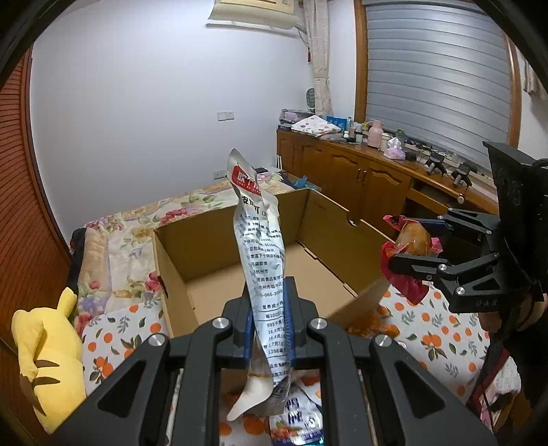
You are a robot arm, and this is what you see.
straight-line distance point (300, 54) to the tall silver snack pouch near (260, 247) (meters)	2.61
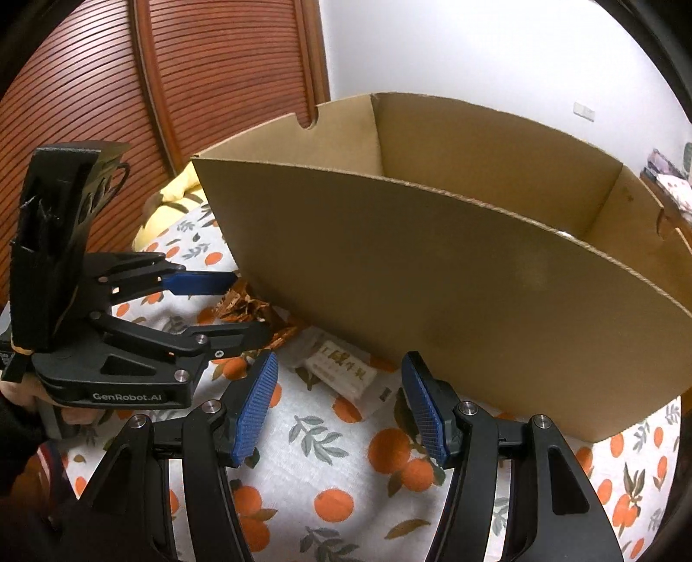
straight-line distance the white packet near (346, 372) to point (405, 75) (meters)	2.07
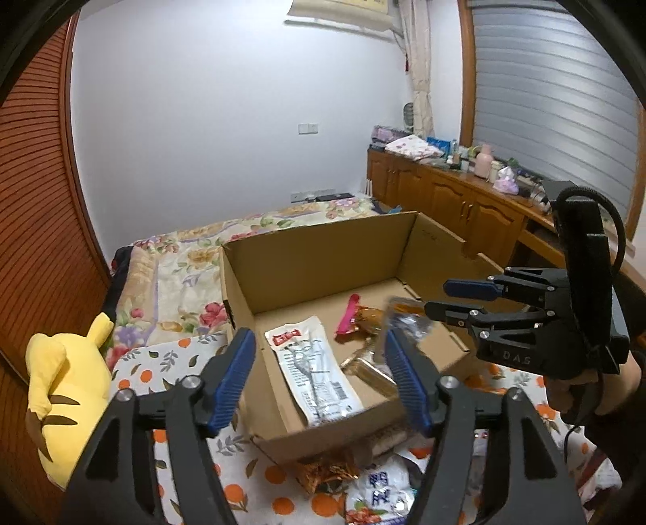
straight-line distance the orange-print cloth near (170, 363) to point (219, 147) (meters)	1.79
